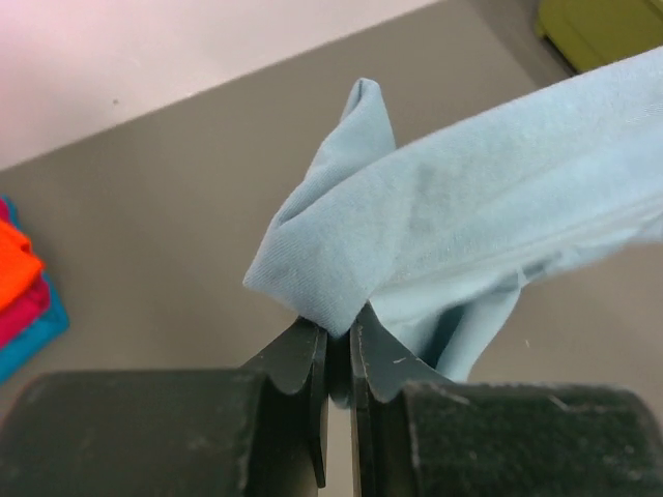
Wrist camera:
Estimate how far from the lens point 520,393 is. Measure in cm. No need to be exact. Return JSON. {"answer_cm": 3}
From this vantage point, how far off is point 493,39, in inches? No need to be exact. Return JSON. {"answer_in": 25}
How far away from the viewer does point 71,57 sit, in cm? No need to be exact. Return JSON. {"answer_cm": 44}
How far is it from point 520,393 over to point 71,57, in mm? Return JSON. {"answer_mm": 553}
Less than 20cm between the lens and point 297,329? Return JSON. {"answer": true}
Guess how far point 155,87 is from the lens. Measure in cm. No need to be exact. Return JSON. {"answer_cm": 53}
